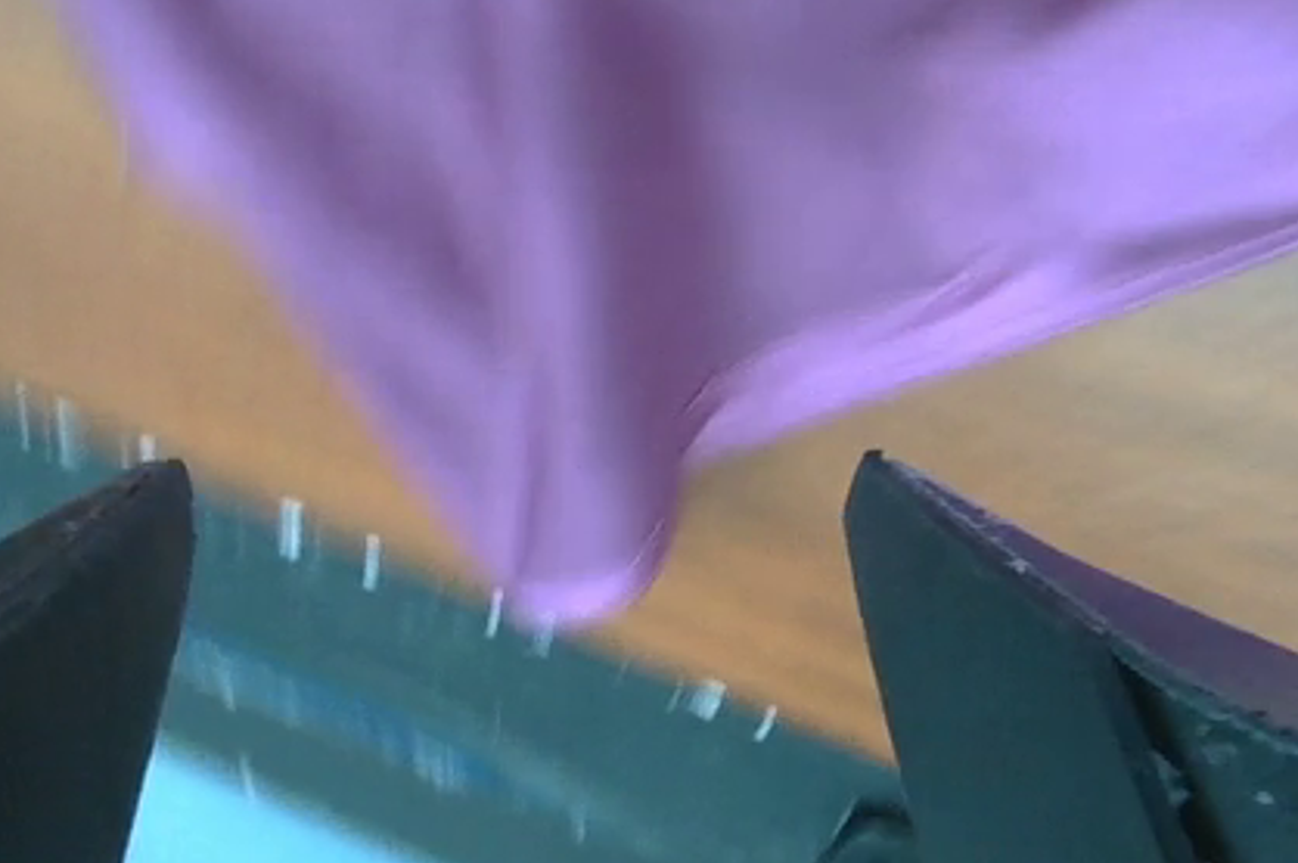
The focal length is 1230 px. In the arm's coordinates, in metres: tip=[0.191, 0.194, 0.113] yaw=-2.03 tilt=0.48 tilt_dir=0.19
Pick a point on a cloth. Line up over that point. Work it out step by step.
Cloth: at (700, 7)
Going straight down, the gripper lands at: (684, 182)
Offset right in the image ≈ 0.002 m
Offset up in the image ≈ 0.034 m
Image right, in the arm's axes = (cos(yaw), sin(yaw)) = (cos(-2.03), sin(-2.03)) = (-0.443, -0.896)
Image up, in the arm's axes = (-sin(yaw), cos(yaw)) = (0.896, -0.443)
Move = offset right × image right + offset up × image up = 0.002 × (-0.443, -0.896) + 0.034 × (0.896, -0.443) = (0.030, -0.017) m
New position = tip + move = (0.191, 0.194) + (0.030, -0.017) = (0.221, 0.177) m
Length of the move = √(0.030² + (-0.017)²) = 0.034 m
Lined up before the move (within 0.02 m)? 0.034 ≥ 0.02, so no
